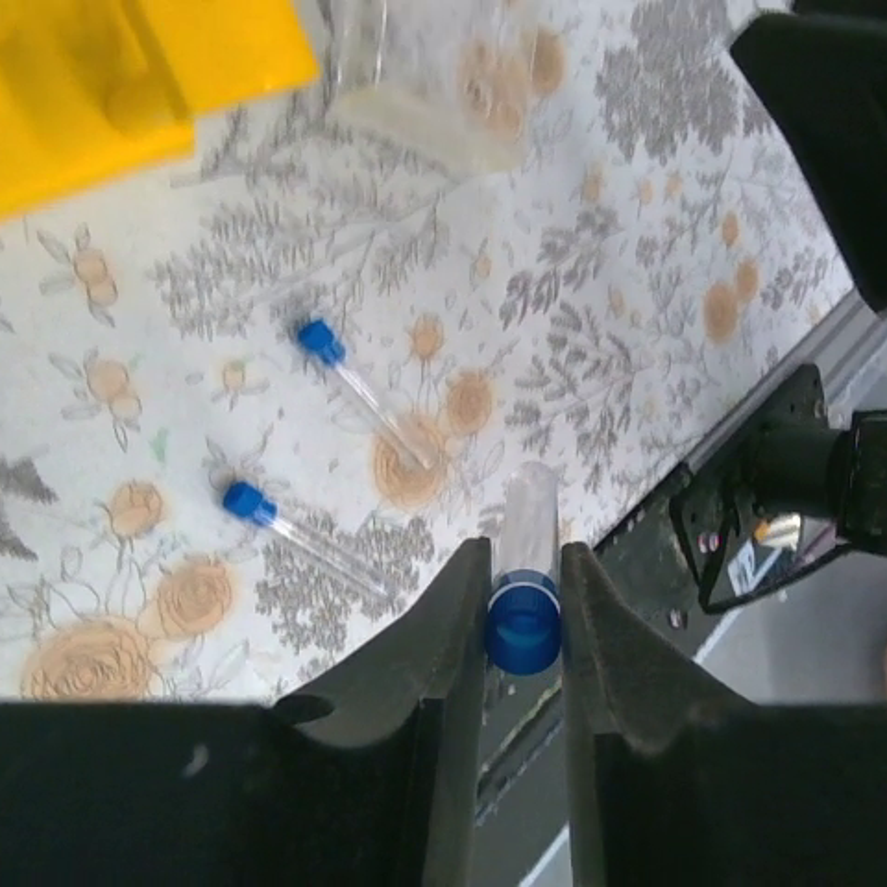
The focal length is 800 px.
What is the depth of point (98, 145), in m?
0.239
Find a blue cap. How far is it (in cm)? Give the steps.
Location: (525, 610)
Opposite edges: (522, 570), (522, 675)
Span in pixels = 675 − 570 = 105 px
Physical span ≈ 1.7 cm
Depth = focal length × physical span ÷ span in pixels = 800 × 1.7 ÷ 105 = 13.0 cm
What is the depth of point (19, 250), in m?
0.240
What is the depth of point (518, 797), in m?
0.413
